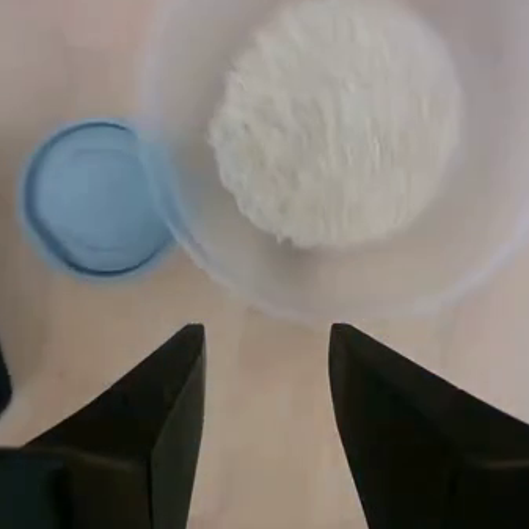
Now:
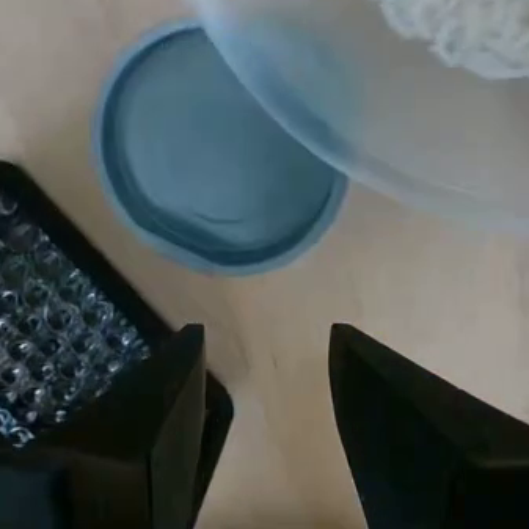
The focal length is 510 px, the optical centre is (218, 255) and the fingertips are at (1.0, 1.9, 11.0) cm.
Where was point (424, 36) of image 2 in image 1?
[234, 193]
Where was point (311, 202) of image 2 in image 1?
[142, 253]
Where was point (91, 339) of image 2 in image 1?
out of view
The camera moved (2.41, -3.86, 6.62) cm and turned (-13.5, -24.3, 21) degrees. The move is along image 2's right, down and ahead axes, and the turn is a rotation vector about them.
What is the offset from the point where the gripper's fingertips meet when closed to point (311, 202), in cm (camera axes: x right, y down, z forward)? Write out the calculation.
In image 1: (142, 253)
Lens distortion: small
Without the rotation = (142, 253) rotated by (13.5, 24.3, -21) degrees = (341, 118)
Disparity in y = 118 - 202 = -84 px
Pixels from centre = 118 - 255 = -137 px
Depth = (focal length · move down - pixels from centre · move ahead) / disparity = (510 · (-3.86) - (-137) · 6.62) / (-84) = (-1968.6 - (-906.94)) / (-84) = -1061.66 / (-84) = 12.6 cm
Right of the camera = (x - centre x) · depth / focal length = (311 - 218) · 12.6 / 510 = 2.3 cm
Down from the camera = (y - centre y) · depth / focal length = (202 - 255) · 12.6 / 510 = -1.3 cm
From the fingertips = (right, down, depth) - fingertips = (2.3, -1.3, 12.6) - (1.0, 1.9, 11.0) = (1.3, -3.2, 1.6) cm
Is that point where the fingertips would close? no
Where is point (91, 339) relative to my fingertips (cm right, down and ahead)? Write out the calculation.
In image 1: out of view, so can't triangulate
Depth ≈ 16.6 cm
Right of the camera = (x - centre x) · depth / focal length = (91 - 218) · 16.6 / 510 = -4.1 cm
Down from the camera = (y - centre y) · depth / focal length = (339 - 255) · 16.6 / 510 = 2.7 cm
From the fingertips = (right, down, depth) - fingertips = (-4.1, 2.7, 16.6) - (1.0, 1.9, 11.0) = (-5.1, 0.8, 5.6) cm
Is that point where the fingertips would close? no
